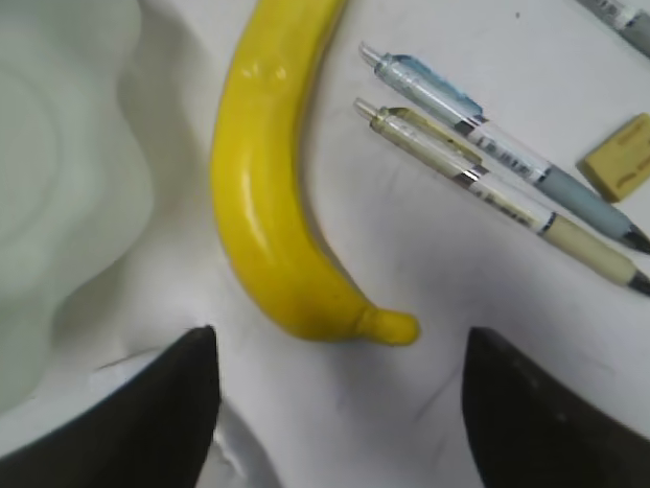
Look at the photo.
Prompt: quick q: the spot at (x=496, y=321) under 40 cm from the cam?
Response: Yep.

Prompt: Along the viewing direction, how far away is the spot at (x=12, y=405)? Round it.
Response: 22 cm.

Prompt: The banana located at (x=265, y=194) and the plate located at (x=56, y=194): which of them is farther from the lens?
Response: The plate.

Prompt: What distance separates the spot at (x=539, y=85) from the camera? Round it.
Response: 22 cm.

